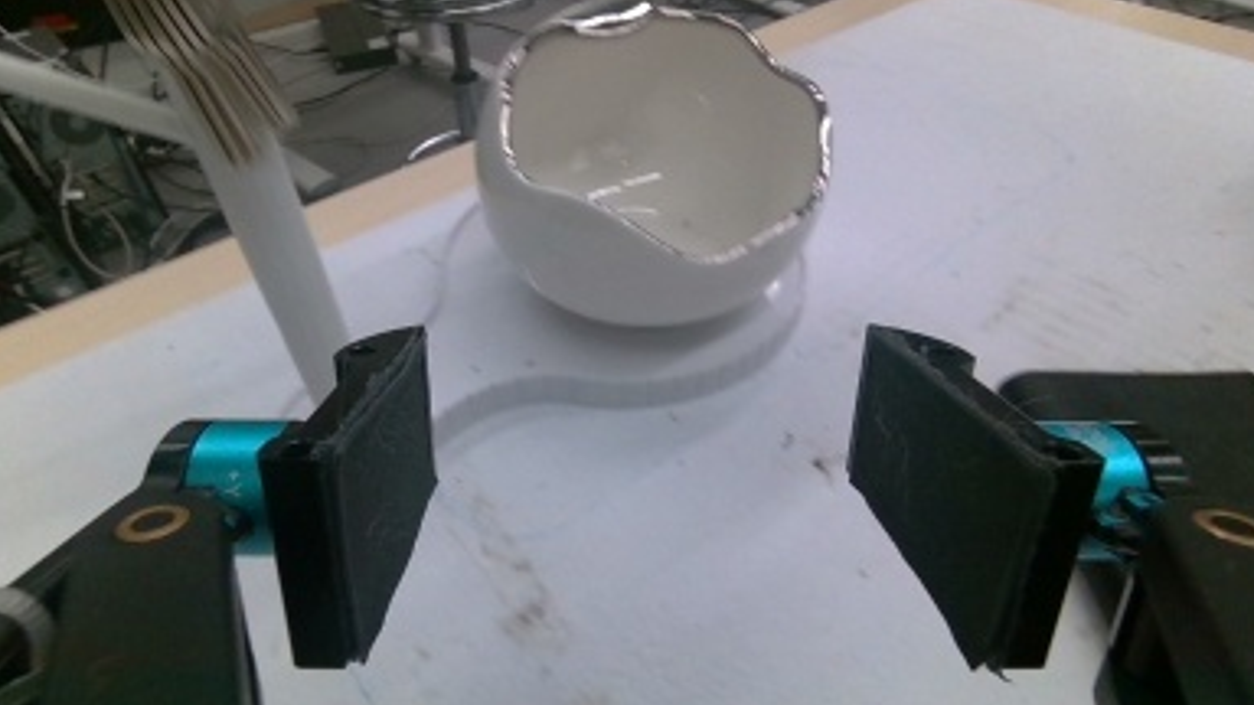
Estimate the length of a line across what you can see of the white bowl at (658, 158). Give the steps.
Real size ≈ 12.6 cm
Edges: (477, 128), (822, 203)
Size in the image = √((822 − 477)² + (203 − 128)²) = 353 px
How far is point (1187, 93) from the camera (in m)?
0.447
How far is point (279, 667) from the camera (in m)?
0.217
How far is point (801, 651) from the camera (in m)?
0.215
